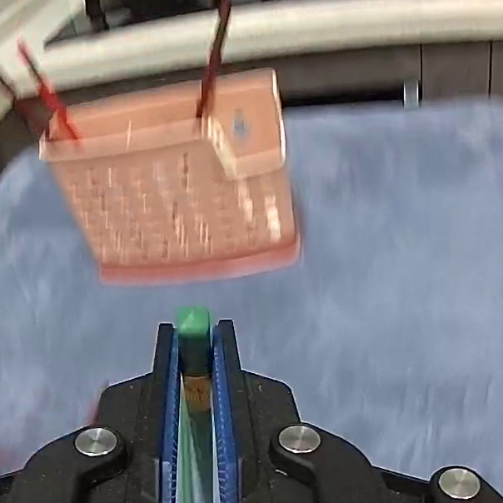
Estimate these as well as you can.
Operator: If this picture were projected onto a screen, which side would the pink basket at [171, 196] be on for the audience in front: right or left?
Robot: left
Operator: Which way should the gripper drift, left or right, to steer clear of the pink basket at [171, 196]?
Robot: right
